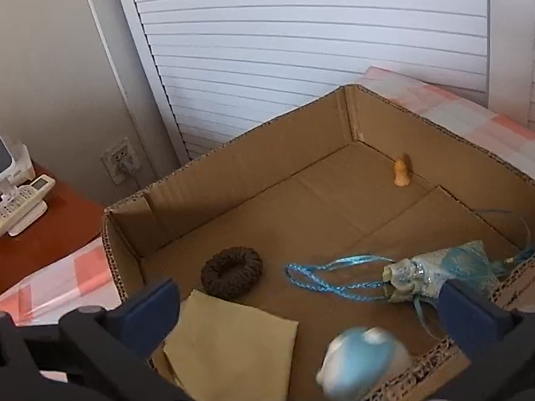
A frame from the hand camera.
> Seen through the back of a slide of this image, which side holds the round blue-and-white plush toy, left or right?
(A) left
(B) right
A
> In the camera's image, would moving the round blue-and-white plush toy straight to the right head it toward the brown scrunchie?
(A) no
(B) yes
A
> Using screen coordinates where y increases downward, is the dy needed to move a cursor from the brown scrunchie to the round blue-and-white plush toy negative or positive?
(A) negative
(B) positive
B
